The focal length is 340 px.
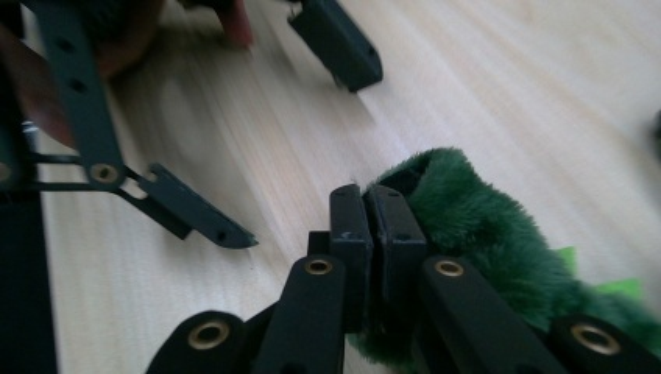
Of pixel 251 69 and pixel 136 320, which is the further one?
pixel 251 69

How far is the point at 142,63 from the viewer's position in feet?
0.59

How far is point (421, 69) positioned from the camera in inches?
6.21

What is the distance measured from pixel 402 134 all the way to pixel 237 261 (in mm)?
84

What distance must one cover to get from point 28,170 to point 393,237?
0.10 meters

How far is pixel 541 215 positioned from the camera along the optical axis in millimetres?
123

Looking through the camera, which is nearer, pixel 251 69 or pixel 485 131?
pixel 485 131

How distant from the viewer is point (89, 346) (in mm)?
119

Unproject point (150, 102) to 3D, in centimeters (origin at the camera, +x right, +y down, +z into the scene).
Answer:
(-8.9, -4.2, 16.7)

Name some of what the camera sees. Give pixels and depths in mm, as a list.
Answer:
- green fleece garment (485,226): 77 mm

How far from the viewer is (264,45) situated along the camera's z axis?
6.89 inches

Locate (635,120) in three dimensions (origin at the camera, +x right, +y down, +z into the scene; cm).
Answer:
(12.3, -2.7, 13.6)

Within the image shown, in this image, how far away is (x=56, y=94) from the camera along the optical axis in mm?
99

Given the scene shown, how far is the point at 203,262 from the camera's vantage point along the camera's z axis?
12.9 centimetres

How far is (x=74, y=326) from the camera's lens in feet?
0.40

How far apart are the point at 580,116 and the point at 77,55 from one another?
178 millimetres

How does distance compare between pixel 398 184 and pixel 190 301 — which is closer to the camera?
pixel 398 184
